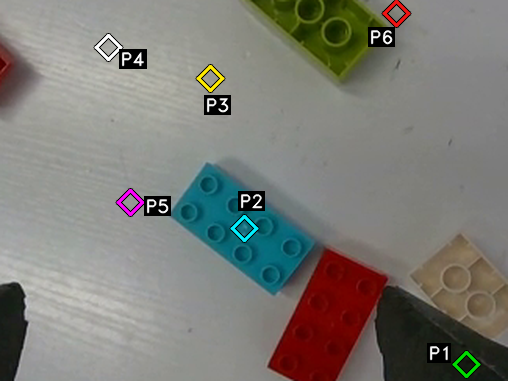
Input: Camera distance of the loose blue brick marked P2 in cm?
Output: 28.6
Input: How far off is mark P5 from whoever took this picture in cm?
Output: 31.2
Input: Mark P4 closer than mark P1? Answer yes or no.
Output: no
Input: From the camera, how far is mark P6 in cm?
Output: 29.7
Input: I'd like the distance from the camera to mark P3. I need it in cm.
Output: 30.7
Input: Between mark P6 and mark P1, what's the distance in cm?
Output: 23.3
